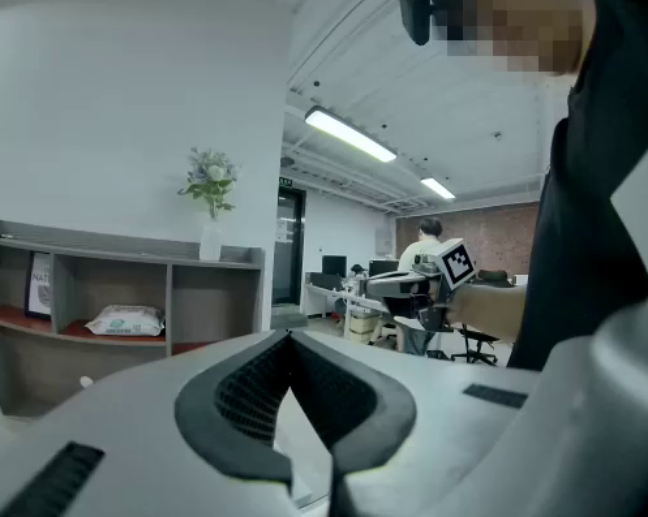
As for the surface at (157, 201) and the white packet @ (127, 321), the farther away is the surface at (157, 201).
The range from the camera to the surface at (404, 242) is 213.7 inches.
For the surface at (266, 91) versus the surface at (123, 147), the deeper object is the surface at (266, 91).
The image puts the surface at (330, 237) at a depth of 173.4 inches.
